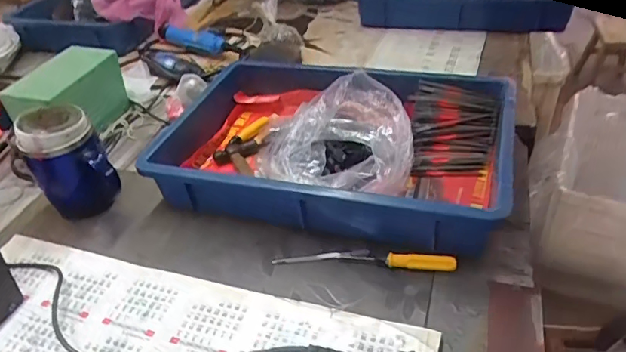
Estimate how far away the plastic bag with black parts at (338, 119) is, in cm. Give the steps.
Edge pixels: (257, 155), (413, 155)
True size across the view ≈ 19.9 cm
Size in the image = 413 - 257 = 156 px
Focal length ≈ 490 px
Depth = focal length × true size / size in the image = 490 × 19.9 / 156 = 62.5 cm
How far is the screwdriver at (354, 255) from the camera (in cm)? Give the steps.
Edge pixels: (271, 260), (456, 268)
True size across the view ≈ 20.0 cm
Size in the image = √((456 - 271)² + (268 - 260)²) = 185 px
Depth = focal length × true size / size in the image = 490 × 20.0 / 185 = 53.0 cm
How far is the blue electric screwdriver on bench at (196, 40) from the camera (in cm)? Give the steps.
Edge pixels: (159, 34), (244, 50)
True size across the view ≈ 17.5 cm
Size in the image = √((244 - 159)² + (50 - 34)²) = 86 px
Depth = focal length × true size / size in the image = 490 × 17.5 / 86 = 99.7 cm
